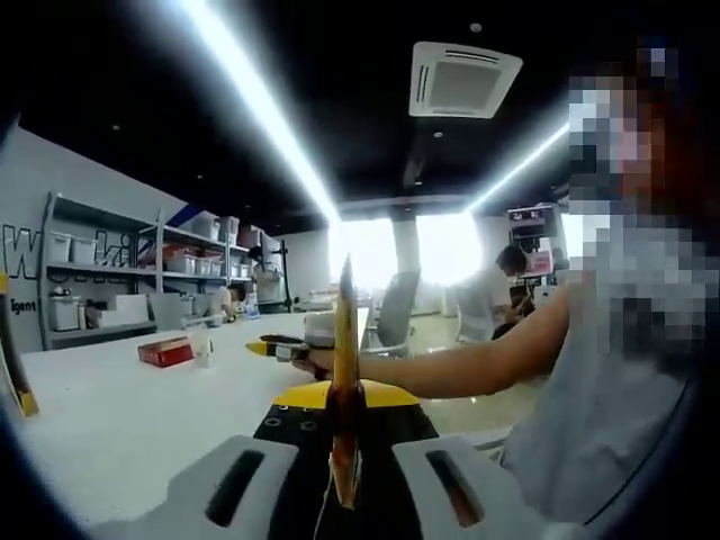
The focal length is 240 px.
Input: What distance separates the spot at (366, 223) from the camera? (in m) Leave out the unit.
Output: 5.36
Input: The spot at (318, 146) — depth? (in m) Leave out the unit.
Output: 2.80
Input: distance from camera to the spot at (208, 322)? (in m) Leave out the unit.
Output: 1.36
Input: What's the depth to the spot at (500, 111)? (in m) Leave out the unit.
Output: 1.87
